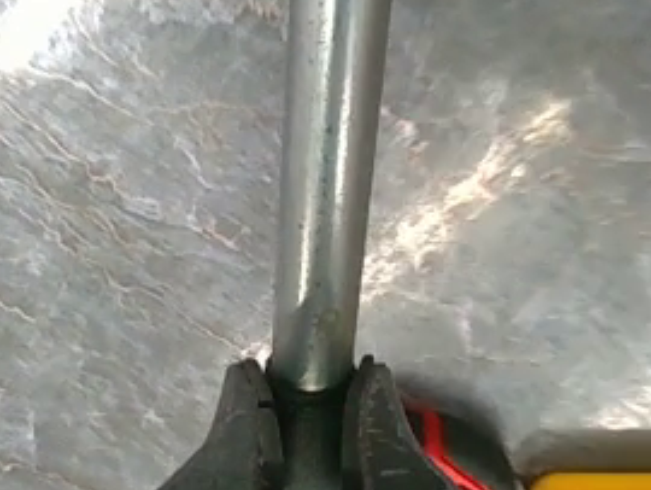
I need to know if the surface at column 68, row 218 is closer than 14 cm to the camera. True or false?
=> False
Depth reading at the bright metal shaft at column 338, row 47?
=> Roughly 10 cm
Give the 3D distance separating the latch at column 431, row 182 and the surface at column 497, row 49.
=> I can't see the latch here.
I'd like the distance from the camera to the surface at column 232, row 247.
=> Roughly 21 cm
